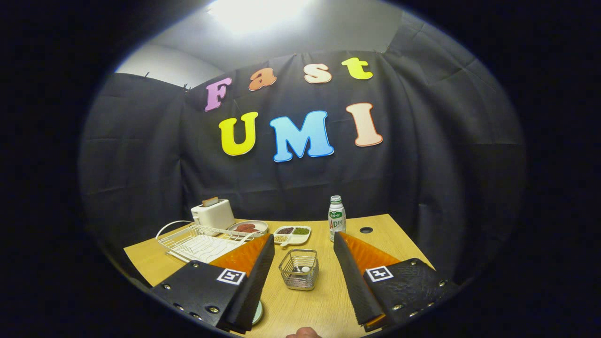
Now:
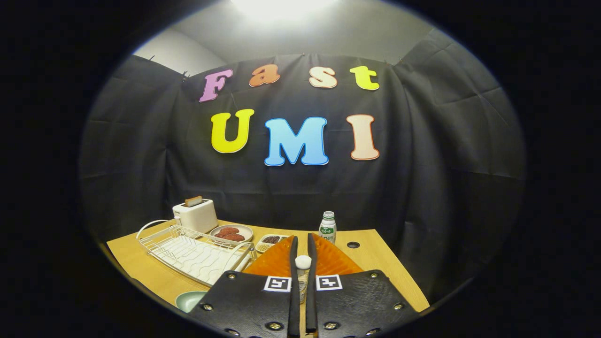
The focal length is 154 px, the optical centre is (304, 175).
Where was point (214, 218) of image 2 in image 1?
[231, 217]
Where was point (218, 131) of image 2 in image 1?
[227, 136]
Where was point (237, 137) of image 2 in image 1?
[245, 139]
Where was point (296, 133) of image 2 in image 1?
[299, 128]
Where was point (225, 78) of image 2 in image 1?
[225, 86]
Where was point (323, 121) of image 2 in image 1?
[323, 114]
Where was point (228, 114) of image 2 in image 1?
[234, 119]
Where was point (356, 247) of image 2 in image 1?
[369, 232]
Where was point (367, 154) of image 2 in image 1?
[371, 140]
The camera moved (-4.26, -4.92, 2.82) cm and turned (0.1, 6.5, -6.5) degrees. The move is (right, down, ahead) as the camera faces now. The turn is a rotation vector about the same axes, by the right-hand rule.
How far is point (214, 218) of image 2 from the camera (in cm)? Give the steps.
In image 1: (231, 217)
Lens distortion: too large to triangulate
Depth by eye: about 66.2 cm
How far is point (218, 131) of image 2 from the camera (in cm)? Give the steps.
In image 1: (227, 136)
Lens distortion: too large to triangulate
Depth by eye: about 81.2 cm
